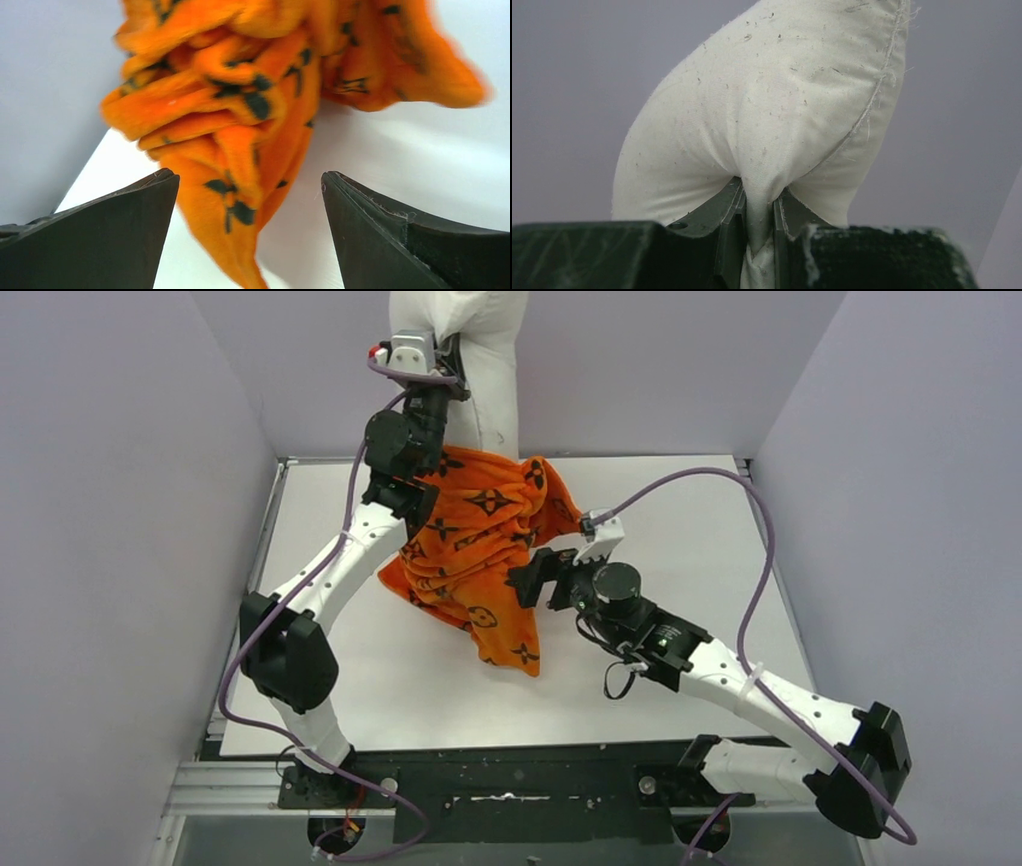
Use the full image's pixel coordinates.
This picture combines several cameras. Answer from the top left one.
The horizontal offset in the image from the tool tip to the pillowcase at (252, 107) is 2 millimeters right.
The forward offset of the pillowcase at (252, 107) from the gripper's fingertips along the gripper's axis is 38 millimeters.
